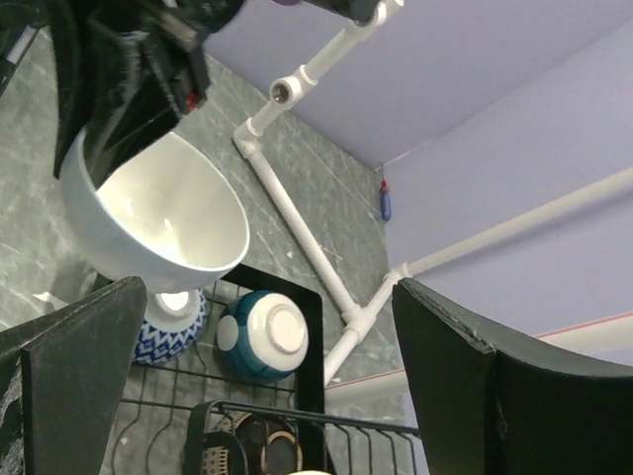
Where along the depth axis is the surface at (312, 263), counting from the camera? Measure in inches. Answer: 28.4 inches
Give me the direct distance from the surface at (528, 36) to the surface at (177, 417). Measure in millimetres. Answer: 815 millimetres
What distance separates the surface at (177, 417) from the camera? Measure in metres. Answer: 0.456 metres
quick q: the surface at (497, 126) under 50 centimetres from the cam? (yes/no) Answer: no
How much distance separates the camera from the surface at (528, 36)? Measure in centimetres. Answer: 76.8 centimetres
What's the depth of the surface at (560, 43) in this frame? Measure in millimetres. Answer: 782 millimetres
